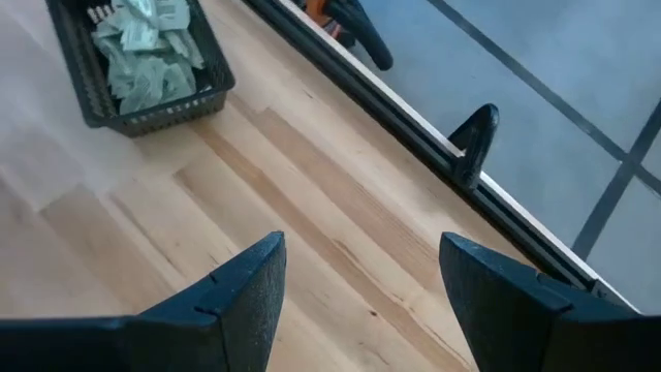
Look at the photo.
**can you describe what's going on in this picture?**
the camera looks down at a light wooden surface, with two dark gripper fingers at the bottom. a black basket holding pale green plastic packets sits at the upper left. a black rail with a curved black piece runs along the edge, and beyond it is a grey floor with dark lines.

**Could you estimate how far the point at [7, 44] is from the camera?**
30.5 centimetres

**Which one is more in the foreground, the point at [160, 248] or the point at [488, 37]?**
the point at [160, 248]

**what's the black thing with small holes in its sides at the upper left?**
a plastic basket

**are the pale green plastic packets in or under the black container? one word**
in

